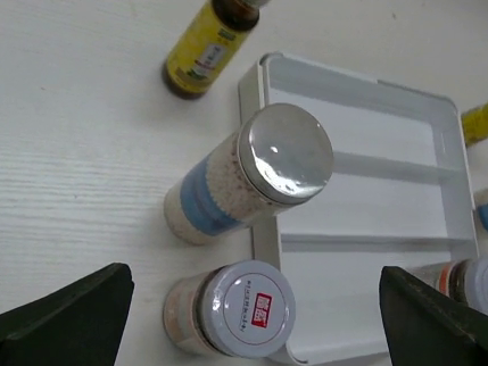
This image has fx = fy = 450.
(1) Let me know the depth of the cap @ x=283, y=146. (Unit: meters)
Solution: Looks like 0.248 meters.
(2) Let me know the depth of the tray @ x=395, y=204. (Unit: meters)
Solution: Looks like 0.491 meters.
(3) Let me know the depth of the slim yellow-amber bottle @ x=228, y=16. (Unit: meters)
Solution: Looks like 0.300 meters.
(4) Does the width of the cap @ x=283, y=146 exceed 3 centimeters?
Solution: Yes.
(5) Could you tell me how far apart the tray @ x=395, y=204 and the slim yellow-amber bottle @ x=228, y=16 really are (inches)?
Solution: 11.0 inches or so.
